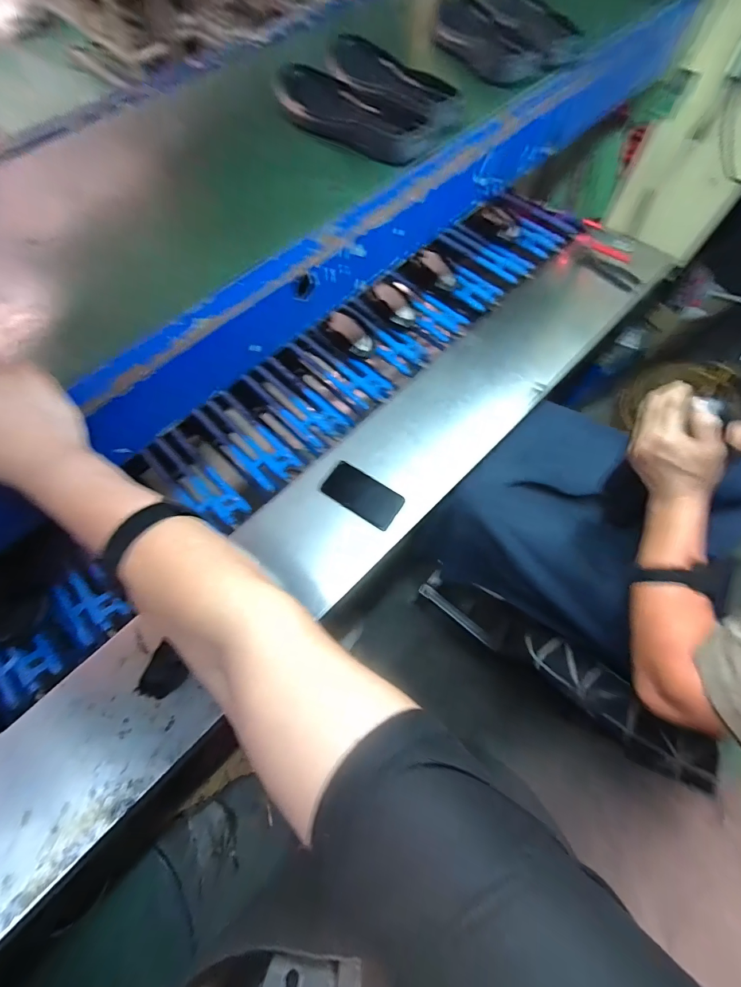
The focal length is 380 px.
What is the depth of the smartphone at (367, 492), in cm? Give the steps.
Edge pixels: (328, 475), (395, 516)
Actual span across the view ≈ 15.6 cm
Span in the image = √((395 − 328)² + (516 − 475)²) = 79 px
Depth = focal length × actual span ÷ span in the image = 380 × 15.6 ÷ 79 = 75.0 cm
